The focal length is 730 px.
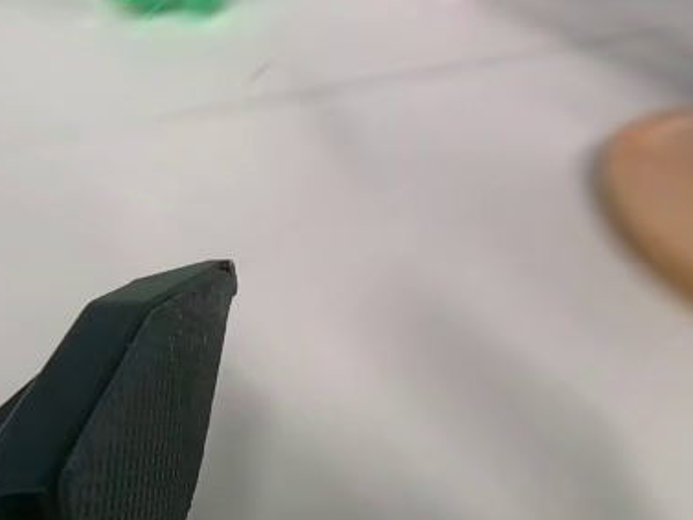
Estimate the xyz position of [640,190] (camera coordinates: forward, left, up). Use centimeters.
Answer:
(23.2, -9.7, 2.3)

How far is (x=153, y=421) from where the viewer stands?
7.6 cm

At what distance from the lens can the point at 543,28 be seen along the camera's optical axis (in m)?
0.356

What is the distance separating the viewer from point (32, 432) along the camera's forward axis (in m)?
0.064

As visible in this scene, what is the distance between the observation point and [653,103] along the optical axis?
299mm

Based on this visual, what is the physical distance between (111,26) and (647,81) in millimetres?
236

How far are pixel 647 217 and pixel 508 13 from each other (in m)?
0.186

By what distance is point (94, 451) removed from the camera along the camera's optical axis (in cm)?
6.5

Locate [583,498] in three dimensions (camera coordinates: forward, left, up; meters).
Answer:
(0.149, -0.049, -0.050)

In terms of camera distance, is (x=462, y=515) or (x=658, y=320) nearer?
(x=462, y=515)

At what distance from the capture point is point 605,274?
0.217 m

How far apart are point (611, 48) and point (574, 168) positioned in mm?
119

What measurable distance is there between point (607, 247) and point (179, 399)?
0.176 meters

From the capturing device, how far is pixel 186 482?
0.085m

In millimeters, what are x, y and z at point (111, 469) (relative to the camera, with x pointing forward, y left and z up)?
(67, 21, -19)

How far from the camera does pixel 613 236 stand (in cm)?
22.9

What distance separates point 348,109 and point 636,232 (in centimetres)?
11.7

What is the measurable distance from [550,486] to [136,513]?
10.5cm

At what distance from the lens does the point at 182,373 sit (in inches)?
3.36
